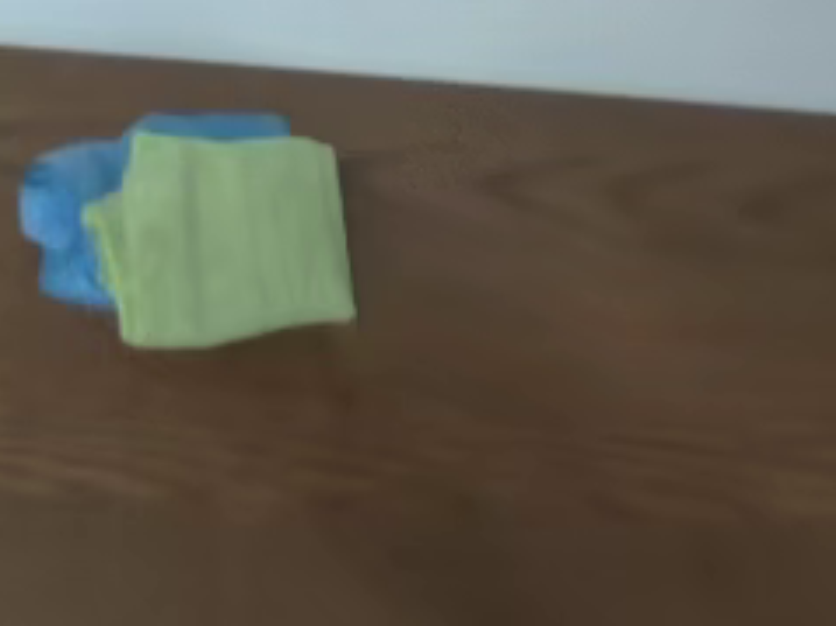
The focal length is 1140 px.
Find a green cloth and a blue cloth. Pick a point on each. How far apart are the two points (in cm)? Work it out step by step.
Green cloth: at (218, 232), depth ≈ 70.5 cm
Blue cloth: at (71, 180), depth ≈ 74.1 cm
Difference in the image plane ≈ 10.7 cm
Depth difference = 74.1 - 70.5 = 3.6 cm
Distance = sqrt(difference in the image plane^2 + depth difference^2) = sqrt(10.7^2 + 3.6^2) = 11.3 cm
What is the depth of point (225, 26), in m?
0.90
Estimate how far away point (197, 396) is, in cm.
69.6
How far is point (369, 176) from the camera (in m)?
0.83
